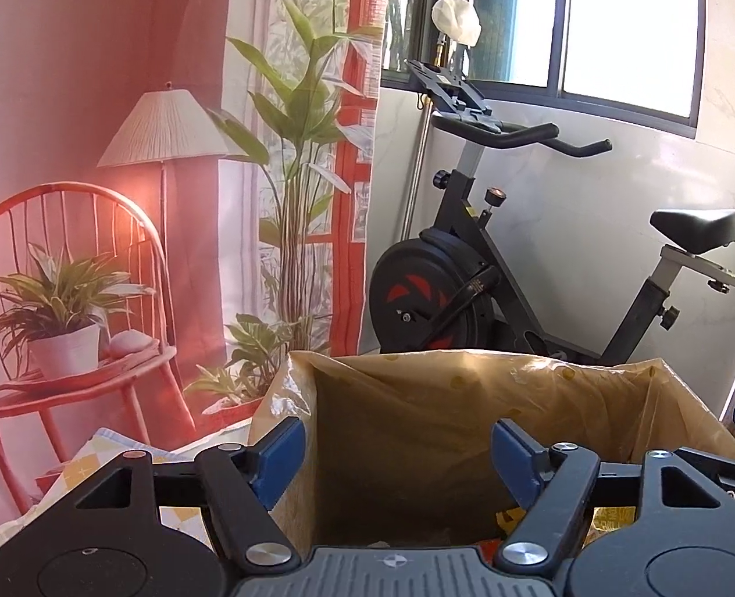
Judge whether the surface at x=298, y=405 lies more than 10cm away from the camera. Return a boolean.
True
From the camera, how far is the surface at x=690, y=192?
87.5cm.
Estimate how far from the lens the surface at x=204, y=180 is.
71.7cm.
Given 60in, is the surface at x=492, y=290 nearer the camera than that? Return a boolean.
True
